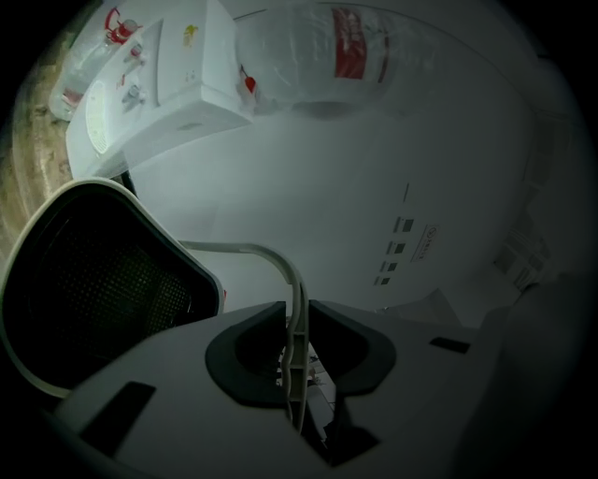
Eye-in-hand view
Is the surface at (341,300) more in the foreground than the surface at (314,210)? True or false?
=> False.
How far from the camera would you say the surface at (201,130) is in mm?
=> 292
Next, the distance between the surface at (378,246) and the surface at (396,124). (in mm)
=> 497
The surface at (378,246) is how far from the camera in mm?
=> 603
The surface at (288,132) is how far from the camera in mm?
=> 368
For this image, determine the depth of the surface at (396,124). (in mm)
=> 327
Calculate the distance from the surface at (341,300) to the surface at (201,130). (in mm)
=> 1064
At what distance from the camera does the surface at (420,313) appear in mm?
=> 2075
